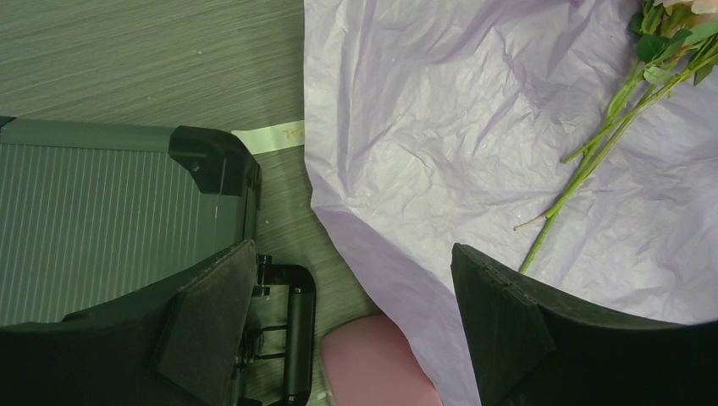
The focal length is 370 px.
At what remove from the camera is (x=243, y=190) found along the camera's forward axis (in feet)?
0.883

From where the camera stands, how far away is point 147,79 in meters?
0.360

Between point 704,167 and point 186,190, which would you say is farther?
point 704,167

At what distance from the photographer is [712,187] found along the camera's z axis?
1.342ft

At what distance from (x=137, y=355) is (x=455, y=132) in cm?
35.0

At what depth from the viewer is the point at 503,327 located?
0.096m

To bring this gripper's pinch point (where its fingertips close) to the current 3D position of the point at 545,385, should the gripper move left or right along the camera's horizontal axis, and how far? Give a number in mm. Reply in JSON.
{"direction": "right", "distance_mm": 42}

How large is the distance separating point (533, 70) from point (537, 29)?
1.64 inches

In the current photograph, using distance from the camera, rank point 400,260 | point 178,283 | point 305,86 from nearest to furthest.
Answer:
1. point 178,283
2. point 305,86
3. point 400,260

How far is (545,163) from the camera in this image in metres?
0.393

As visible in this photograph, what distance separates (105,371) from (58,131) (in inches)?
10.42

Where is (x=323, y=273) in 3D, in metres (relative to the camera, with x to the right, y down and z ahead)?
(-0.035, 0.069, 0.359)

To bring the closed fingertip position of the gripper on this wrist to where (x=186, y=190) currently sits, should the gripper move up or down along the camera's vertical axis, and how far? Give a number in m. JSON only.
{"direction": "up", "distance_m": 0.027}

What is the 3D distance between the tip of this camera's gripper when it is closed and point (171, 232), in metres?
0.160

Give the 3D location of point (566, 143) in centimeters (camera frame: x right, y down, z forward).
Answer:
(22.8, -6.6, 39.8)

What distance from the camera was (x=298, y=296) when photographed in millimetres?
331

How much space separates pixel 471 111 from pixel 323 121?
0.159 meters

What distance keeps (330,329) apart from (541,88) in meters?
0.340

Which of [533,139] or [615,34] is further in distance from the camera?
[615,34]

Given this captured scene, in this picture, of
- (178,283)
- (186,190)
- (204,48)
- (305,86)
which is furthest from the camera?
(204,48)

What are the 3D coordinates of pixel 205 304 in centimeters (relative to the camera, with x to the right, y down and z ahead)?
(-4.2, 2.8, 10.0)

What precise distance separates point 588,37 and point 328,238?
14.91 inches

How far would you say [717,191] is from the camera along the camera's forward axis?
0.409 m

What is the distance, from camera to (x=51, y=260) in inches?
9.44

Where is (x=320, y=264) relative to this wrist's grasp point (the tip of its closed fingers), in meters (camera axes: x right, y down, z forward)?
(-0.034, 0.041, 0.210)

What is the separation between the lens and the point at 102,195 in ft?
0.813

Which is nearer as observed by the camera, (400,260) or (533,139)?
(400,260)
